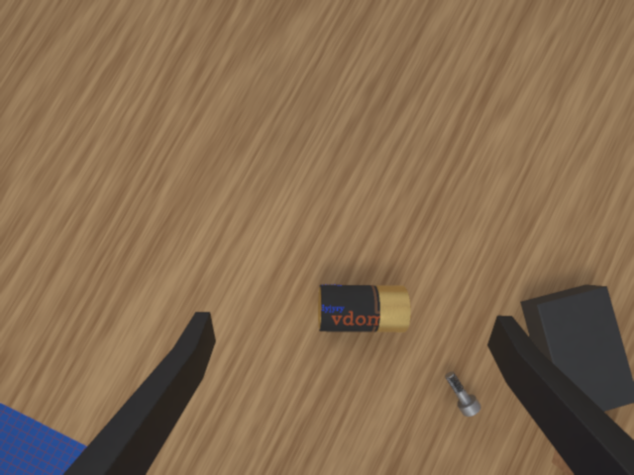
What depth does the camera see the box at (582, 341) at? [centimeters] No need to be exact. 27 cm
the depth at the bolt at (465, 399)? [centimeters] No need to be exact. 27 cm
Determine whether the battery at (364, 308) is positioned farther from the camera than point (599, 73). no
